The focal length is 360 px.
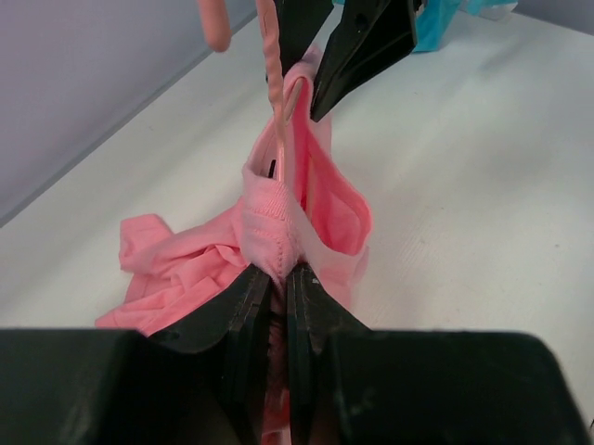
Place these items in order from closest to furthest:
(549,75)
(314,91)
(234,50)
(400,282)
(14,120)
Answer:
(314,91), (400,282), (14,120), (549,75), (234,50)

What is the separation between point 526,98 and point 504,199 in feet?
0.598

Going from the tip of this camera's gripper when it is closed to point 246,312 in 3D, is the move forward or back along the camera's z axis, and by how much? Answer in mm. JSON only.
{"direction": "back", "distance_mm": 60}

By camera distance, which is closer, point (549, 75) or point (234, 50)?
point (549, 75)

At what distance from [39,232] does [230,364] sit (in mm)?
561

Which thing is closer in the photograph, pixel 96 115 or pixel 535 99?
pixel 535 99

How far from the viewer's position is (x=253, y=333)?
8.7cm

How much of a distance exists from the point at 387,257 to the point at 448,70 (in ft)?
1.095

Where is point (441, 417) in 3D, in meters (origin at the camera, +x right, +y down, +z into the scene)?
(0.012, 0.015, 0.029)

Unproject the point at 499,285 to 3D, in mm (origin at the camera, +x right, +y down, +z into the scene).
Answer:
(228, 63, 398)

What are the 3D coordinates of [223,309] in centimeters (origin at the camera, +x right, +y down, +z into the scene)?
(-1.8, 2.1, 9.2)

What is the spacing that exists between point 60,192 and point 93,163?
0.063 metres

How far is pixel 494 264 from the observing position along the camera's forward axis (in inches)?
16.11

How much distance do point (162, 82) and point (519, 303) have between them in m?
0.636

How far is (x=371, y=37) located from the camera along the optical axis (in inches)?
8.41

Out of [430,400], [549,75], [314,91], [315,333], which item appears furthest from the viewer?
[549,75]

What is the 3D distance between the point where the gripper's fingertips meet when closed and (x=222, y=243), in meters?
0.294

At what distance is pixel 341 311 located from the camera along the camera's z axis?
0.295 ft

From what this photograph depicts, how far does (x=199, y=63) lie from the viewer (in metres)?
0.644

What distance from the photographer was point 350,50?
0.663ft

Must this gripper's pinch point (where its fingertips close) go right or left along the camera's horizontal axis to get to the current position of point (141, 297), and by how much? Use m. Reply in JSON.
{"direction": "left", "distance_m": 0.178}

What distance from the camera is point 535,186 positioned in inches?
17.69

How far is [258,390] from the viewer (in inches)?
3.74

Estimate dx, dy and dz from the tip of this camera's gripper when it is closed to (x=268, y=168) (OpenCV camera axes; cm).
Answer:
(-0.6, -4.6, 2.5)

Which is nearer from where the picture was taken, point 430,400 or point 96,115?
point 430,400

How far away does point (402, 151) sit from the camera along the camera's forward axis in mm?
498

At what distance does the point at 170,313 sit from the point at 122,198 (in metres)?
0.203
